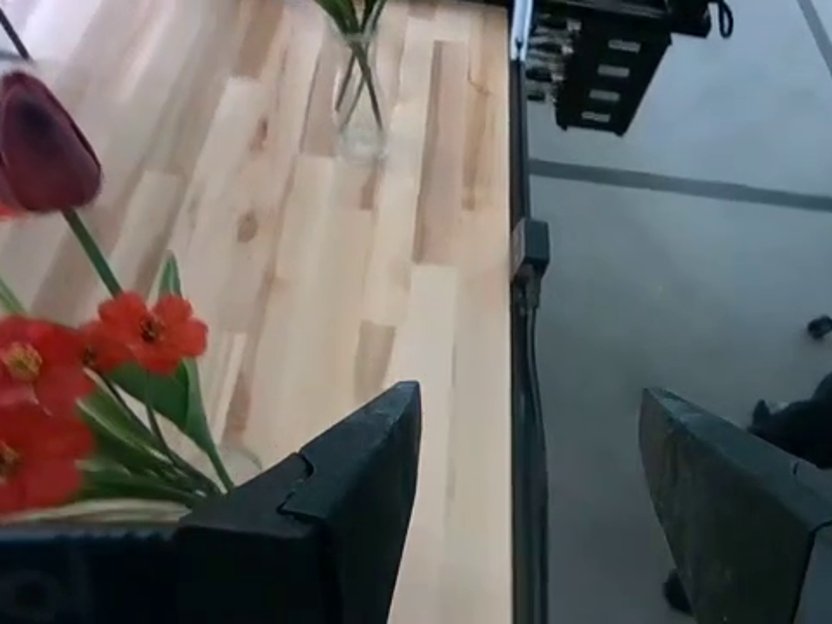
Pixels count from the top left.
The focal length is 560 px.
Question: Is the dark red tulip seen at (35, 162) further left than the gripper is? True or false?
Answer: True.

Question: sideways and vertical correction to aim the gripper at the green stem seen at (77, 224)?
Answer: It needs 0.171 m left and 0.015 m up.

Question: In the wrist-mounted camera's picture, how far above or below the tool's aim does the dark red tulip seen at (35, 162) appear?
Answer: 0.041 m up in the wrist view.

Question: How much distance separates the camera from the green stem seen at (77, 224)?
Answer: 0.217 m or so.

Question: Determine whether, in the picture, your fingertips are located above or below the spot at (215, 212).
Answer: The fingertips appear below the spot at (215, 212) in the picture.

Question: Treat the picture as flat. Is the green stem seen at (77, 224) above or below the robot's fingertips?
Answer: In the picture, the green stem seen at (77, 224) is above the robot's fingertips.

